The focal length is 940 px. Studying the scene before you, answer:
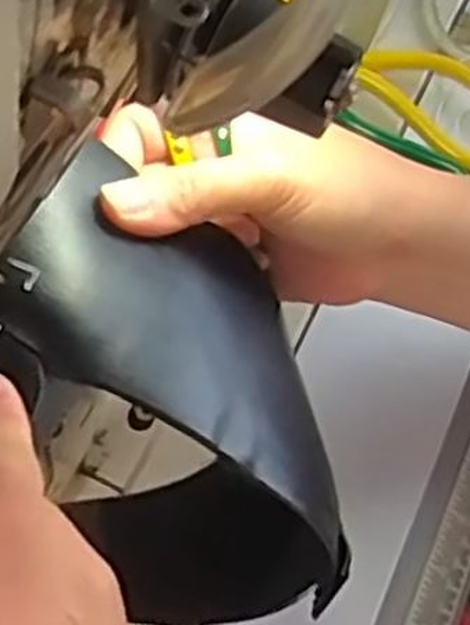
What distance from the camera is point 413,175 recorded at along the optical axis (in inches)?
12.38

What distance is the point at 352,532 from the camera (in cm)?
43.0

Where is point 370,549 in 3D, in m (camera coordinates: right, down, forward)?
(0.060, 0.101, 0.428)

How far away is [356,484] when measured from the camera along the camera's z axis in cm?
43.7

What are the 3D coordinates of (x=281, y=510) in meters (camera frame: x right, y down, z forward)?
(0.014, 0.055, 0.281)

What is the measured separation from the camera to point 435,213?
0.31 meters

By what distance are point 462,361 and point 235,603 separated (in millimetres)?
188

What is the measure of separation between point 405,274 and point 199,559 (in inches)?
4.51

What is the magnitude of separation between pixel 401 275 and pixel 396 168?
0.04 metres

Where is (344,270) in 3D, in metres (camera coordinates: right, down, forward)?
(0.037, -0.014, 0.318)

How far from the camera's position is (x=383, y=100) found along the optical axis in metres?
0.51

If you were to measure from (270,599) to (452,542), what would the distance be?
6.73 inches

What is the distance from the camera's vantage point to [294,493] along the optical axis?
28.4cm

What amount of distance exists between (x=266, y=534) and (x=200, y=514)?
0.066 ft

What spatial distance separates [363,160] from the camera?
0.31 meters

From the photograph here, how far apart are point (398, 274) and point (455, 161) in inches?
7.65

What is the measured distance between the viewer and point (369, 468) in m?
0.44

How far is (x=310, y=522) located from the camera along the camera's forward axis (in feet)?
0.94
